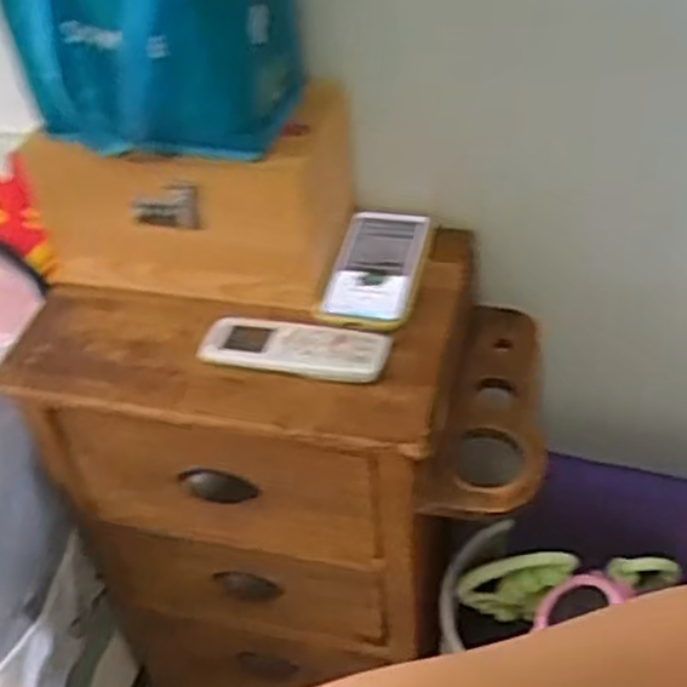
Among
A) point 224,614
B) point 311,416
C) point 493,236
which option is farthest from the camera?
point 224,614

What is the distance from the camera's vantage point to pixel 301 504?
0.819 metres

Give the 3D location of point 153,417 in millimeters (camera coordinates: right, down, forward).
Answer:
(-163, 63, 752)

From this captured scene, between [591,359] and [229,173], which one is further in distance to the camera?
[591,359]

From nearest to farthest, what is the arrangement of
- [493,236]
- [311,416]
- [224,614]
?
[311,416]
[493,236]
[224,614]

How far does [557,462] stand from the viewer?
3.031ft

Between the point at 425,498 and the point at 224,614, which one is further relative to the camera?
the point at 224,614

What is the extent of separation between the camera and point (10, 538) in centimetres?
84.4

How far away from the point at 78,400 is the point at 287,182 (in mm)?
263

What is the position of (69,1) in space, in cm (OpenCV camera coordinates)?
(-20.6, -25.7, 67.5)

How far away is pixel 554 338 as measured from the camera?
922mm

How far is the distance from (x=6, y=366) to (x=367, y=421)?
0.334 meters

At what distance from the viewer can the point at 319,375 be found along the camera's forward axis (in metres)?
0.746

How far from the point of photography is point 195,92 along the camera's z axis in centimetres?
69.5

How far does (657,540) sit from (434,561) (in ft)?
0.973

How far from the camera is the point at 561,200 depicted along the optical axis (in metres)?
0.817

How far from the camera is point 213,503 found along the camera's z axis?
84.6 centimetres

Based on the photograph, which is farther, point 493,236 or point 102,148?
point 493,236

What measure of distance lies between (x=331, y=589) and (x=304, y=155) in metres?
0.448

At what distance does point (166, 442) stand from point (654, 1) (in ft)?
1.707

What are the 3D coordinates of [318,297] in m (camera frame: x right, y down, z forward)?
(-0.023, -0.042, 0.804)

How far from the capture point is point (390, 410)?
735mm

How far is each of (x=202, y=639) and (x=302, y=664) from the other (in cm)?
12.6
